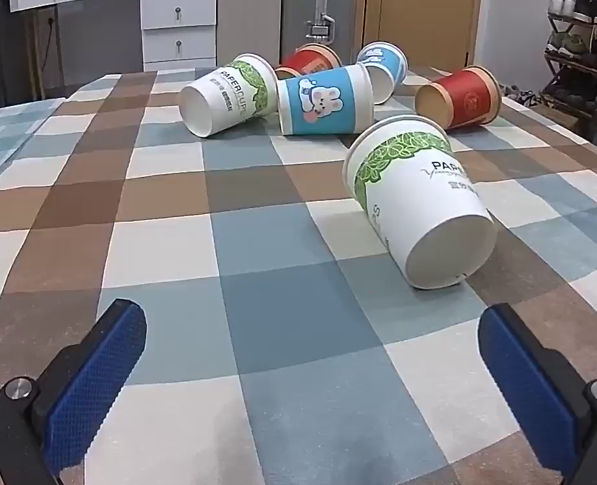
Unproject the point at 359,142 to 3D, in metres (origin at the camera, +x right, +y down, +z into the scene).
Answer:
(0.037, -0.060, 0.233)

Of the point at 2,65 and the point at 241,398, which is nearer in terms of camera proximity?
the point at 241,398

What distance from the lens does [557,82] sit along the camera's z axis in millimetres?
1696

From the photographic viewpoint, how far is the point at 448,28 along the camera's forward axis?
7.617 ft

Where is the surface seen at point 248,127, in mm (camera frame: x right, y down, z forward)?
(-52, -118, 398)

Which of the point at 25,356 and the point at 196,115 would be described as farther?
the point at 196,115

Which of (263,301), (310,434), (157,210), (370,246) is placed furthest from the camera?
(157,210)

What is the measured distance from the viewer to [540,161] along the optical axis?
1.189 ft

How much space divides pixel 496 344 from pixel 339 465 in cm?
7.3

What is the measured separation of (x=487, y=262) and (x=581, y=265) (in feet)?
0.247

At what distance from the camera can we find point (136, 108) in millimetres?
451

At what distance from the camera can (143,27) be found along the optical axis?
149.3cm

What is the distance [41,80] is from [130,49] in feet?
1.788

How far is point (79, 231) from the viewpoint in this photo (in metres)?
0.238

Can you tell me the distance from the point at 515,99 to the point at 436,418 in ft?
7.609

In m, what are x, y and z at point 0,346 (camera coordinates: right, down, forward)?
(-0.148, 0.058, 0.155)

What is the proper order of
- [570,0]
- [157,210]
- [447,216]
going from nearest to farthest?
1. [447,216]
2. [157,210]
3. [570,0]

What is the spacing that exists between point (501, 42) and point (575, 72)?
0.802m

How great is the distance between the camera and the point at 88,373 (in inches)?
3.23

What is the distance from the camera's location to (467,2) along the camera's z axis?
87.71 inches

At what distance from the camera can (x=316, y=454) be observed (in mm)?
134

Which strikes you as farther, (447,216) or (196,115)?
(196,115)

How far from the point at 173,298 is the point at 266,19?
1.764m
